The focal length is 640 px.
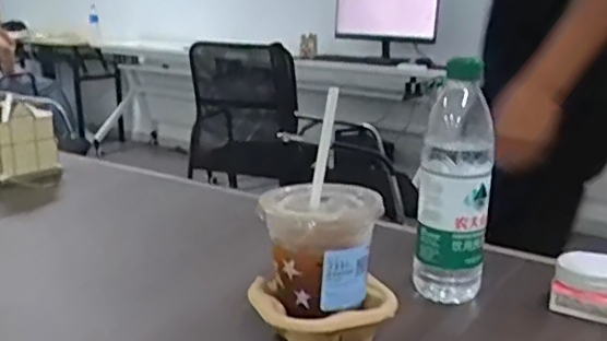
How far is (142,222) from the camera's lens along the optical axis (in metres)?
1.051

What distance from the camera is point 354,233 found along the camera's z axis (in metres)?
0.478

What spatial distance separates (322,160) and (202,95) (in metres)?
2.170

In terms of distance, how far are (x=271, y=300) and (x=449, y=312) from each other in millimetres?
182

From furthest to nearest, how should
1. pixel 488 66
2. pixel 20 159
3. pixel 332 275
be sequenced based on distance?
pixel 488 66, pixel 20 159, pixel 332 275

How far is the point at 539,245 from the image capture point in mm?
2785

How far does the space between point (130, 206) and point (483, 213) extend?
25.65 inches

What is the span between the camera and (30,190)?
2.898ft

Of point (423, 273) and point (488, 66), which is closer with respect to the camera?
point (423, 273)

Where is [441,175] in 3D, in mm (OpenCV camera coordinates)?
(123, 4, 568)

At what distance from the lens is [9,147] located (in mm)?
922

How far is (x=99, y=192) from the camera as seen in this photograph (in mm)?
1062

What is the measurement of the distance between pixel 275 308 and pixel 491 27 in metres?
0.817

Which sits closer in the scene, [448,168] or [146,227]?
[448,168]

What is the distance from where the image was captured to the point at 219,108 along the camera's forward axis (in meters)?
2.704

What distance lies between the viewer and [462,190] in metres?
0.566

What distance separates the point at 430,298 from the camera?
609mm

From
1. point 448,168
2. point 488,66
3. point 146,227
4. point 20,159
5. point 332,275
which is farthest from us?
point 488,66

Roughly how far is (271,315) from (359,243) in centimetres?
8.7

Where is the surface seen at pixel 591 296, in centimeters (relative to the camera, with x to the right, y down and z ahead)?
(25.6, 11.2, 56.6)

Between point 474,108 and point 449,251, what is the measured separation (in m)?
0.130

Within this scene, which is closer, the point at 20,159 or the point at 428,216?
the point at 428,216

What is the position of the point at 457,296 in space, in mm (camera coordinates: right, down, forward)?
(146, 119, 602)
